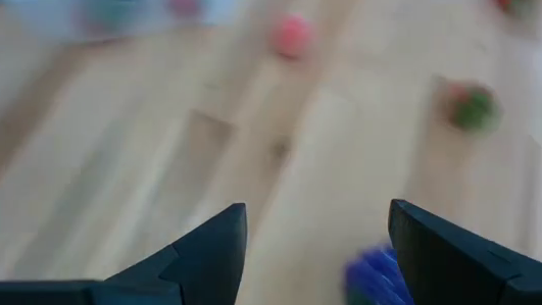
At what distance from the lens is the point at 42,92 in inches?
10.06

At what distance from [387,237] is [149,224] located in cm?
16.4

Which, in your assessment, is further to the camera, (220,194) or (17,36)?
(17,36)

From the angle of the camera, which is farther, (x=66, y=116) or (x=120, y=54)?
(x=120, y=54)

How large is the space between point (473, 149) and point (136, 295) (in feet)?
0.912

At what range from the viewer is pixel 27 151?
23.9 cm

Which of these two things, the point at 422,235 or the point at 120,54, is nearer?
the point at 422,235

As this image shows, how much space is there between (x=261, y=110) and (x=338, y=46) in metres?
0.092

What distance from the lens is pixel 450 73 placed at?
280 millimetres

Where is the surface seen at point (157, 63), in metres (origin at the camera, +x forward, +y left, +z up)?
(0.269, 0.090, 0.071)

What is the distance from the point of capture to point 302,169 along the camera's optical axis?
244mm

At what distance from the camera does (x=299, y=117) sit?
0.259 meters

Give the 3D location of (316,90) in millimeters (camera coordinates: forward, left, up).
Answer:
(268, -38, 50)

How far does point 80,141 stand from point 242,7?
0.564ft

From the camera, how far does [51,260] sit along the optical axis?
0.214 metres

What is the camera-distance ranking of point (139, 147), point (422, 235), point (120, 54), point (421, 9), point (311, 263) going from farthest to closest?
point (421, 9) → point (120, 54) → point (139, 147) → point (311, 263) → point (422, 235)

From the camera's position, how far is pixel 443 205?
0.239 m

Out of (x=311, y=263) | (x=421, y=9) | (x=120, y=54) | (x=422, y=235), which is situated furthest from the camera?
(x=421, y=9)

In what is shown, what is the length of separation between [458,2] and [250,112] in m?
0.233

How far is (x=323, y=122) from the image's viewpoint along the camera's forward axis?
0.258m

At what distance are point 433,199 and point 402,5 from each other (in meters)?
0.185

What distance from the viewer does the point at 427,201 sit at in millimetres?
239

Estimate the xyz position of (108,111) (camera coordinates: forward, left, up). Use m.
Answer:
(0.252, 0.121, 0.030)
